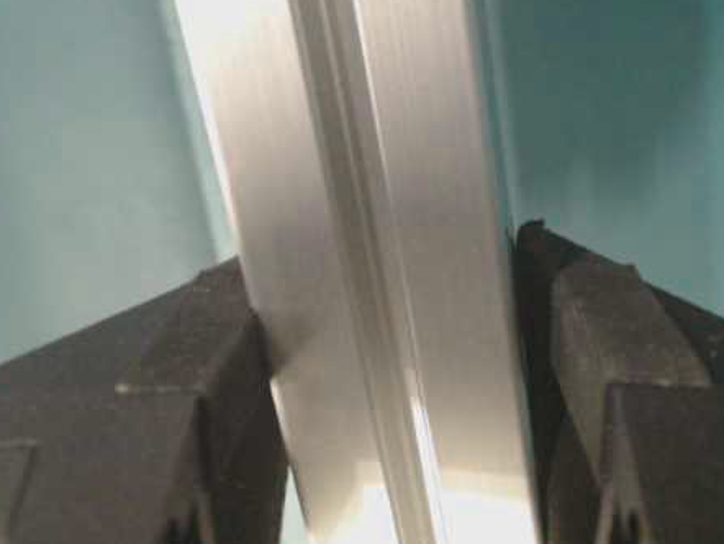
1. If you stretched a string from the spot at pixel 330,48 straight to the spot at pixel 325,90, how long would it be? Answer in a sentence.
The distance separating the spot at pixel 330,48 and the spot at pixel 325,90 is roughly 0.2 inches.
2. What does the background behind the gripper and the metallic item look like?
The background is a smooth, blurry, blue-green surface.
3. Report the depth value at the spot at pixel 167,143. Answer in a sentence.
The range from the camera to the spot at pixel 167,143 is 9.7 inches.
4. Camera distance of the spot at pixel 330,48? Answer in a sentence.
The spot at pixel 330,48 appears at a camera distance of 4.4 inches.
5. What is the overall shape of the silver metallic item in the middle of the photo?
Long, straight and narrow
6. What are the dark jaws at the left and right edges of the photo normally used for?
Gripping and holding objects
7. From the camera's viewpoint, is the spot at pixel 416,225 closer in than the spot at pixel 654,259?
Yes.
